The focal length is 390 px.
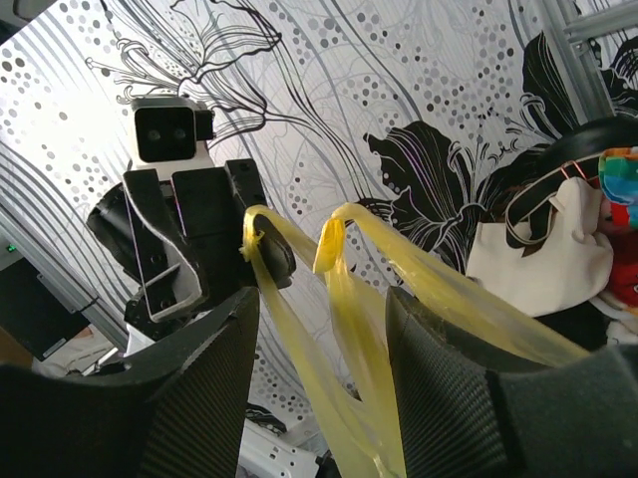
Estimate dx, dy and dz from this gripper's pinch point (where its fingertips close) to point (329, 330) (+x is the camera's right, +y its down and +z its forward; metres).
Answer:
(0.020, 0.173, 0.719)

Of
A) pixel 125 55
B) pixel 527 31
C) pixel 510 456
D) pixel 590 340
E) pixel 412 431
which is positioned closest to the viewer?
pixel 510 456

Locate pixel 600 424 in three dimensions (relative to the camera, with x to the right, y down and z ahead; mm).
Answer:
(28, 18, 38)

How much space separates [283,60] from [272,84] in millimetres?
45

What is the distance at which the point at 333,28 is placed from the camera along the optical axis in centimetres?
68.0

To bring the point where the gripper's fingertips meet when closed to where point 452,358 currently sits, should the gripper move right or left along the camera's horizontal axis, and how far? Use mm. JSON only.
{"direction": "right", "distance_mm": 26}

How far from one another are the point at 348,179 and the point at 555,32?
0.471m

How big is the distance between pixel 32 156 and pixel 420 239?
2.482 ft

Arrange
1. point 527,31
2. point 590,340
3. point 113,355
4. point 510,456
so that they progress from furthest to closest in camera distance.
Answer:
point 113,355
point 527,31
point 590,340
point 510,456

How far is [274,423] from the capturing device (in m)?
0.915

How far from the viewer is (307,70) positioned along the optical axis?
0.697 metres

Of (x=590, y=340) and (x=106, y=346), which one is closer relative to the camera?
(x=590, y=340)

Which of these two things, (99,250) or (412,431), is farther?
(99,250)

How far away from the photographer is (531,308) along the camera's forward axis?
64.4cm

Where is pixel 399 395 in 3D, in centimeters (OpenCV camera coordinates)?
(2.4, 4.6, 11.8)

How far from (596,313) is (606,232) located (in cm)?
12.7

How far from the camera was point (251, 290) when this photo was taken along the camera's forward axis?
139mm

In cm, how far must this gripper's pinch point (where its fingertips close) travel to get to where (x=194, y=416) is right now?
7.9

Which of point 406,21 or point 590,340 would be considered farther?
point 406,21

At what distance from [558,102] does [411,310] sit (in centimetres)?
85.8

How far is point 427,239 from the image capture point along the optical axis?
32.70 inches

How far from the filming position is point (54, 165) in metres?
0.693

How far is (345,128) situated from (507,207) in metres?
0.336

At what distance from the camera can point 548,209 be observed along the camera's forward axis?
2.199 feet

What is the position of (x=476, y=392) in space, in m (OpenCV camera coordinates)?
(0.024, 0.023, 0.060)

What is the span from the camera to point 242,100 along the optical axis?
69.9 cm

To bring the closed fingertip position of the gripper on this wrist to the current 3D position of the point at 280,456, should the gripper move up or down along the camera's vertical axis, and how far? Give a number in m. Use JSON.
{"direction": "down", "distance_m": 0.278}
